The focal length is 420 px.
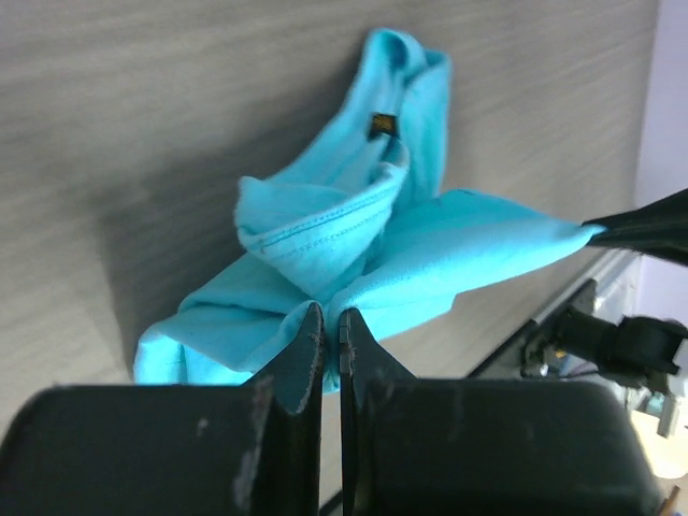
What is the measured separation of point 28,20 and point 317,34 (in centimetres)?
14.8

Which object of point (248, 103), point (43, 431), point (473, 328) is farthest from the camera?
point (473, 328)

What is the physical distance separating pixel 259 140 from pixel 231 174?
0.03 m

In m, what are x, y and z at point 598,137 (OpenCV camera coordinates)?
(0.330, -0.161, 0.545)

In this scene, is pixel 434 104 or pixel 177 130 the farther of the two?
pixel 434 104

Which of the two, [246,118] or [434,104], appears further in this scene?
[434,104]

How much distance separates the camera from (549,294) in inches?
22.57

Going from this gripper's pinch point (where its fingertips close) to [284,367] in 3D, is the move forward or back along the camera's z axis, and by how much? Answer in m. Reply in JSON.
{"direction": "back", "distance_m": 0.060}

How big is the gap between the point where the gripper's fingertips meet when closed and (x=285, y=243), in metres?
0.05

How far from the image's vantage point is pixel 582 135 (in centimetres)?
51.6

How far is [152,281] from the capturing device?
234mm

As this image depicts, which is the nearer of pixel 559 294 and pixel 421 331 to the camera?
pixel 421 331

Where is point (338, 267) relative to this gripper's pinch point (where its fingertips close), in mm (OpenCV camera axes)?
(0, -15, 53)

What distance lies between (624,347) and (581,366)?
0.457ft

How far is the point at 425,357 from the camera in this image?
0.42m

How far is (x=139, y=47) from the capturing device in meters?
0.20

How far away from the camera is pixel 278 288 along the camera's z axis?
0.21 m

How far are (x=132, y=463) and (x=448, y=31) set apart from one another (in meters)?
0.37

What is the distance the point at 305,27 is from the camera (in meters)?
0.25

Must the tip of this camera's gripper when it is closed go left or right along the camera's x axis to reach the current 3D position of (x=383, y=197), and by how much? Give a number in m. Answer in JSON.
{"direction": "right", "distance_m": 0.022}

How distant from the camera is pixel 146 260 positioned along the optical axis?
229mm

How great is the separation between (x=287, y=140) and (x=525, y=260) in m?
0.16

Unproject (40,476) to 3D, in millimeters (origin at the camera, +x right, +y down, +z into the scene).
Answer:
(-22, 15, 30)

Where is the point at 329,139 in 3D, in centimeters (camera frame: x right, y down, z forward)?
(-1.0, -7.6, 26.6)

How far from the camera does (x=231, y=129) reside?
0.24 meters

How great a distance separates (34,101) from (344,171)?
0.16m

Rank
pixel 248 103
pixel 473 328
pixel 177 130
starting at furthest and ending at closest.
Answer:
pixel 473 328 → pixel 248 103 → pixel 177 130
